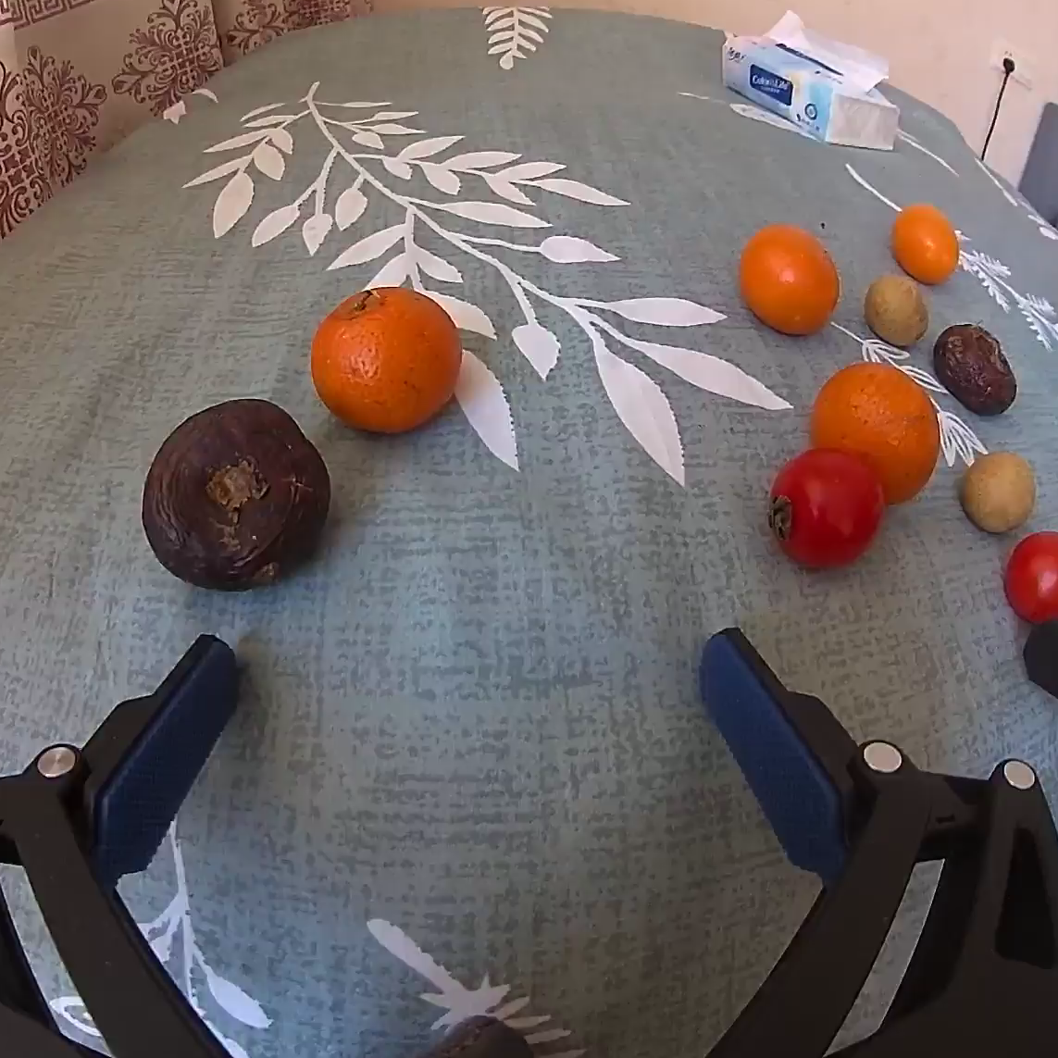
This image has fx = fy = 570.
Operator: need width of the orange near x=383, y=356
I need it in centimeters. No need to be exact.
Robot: 4 cm.
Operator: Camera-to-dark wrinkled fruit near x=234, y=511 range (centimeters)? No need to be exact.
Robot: 11 cm.
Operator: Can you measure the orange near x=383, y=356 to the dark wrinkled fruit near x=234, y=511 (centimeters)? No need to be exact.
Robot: 5 cm.
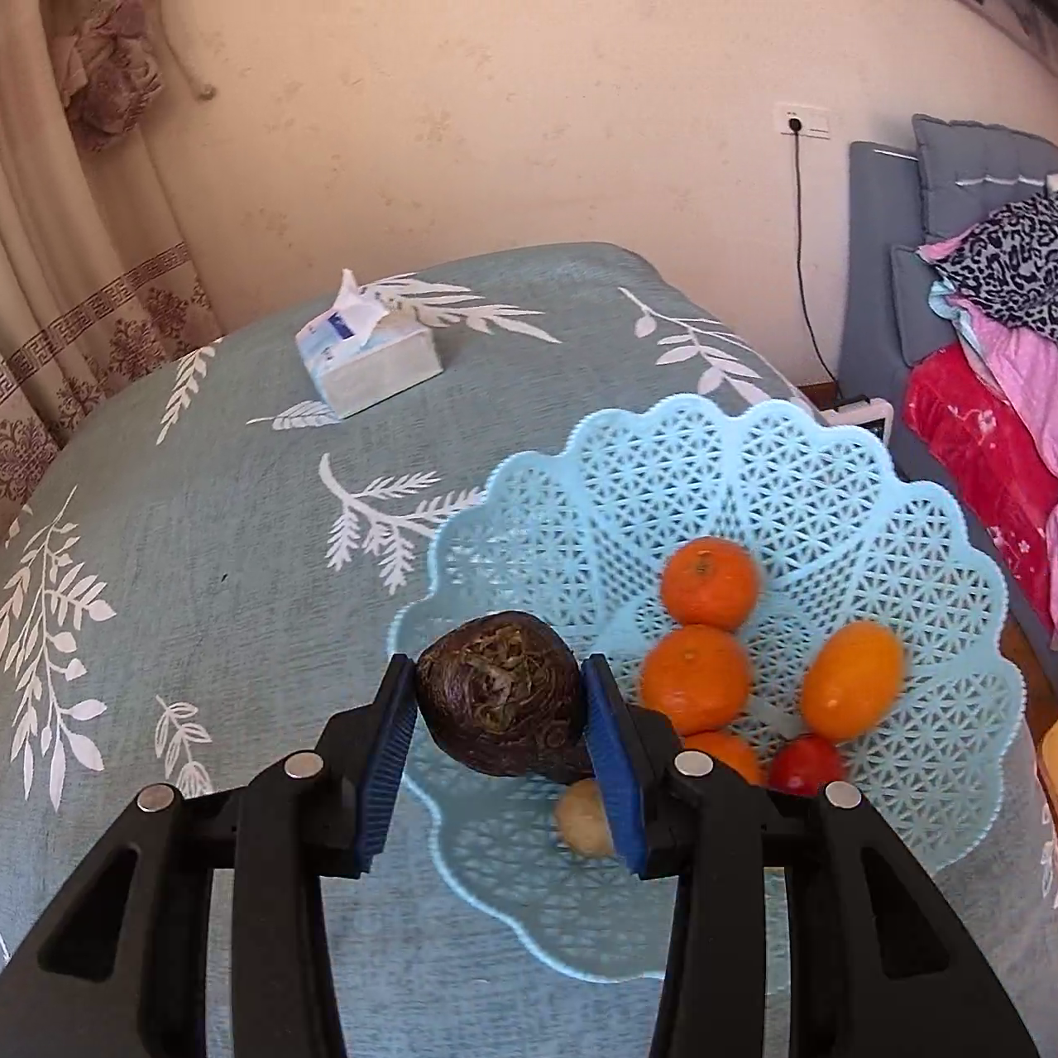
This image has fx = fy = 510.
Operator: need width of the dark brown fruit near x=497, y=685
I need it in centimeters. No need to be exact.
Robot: 4 cm.
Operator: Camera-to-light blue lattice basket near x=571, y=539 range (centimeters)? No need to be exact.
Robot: 22 cm.
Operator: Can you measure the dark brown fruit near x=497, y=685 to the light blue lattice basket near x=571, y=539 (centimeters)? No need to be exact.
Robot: 12 cm.
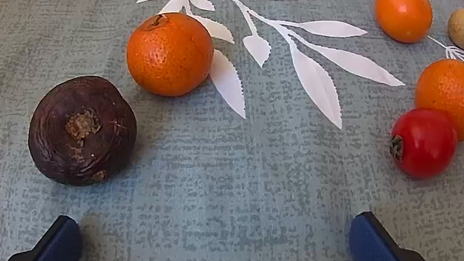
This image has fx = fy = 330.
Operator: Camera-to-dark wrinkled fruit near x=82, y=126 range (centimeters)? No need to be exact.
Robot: 11 cm.
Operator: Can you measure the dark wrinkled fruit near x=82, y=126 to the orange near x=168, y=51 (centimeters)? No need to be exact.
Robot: 5 cm.
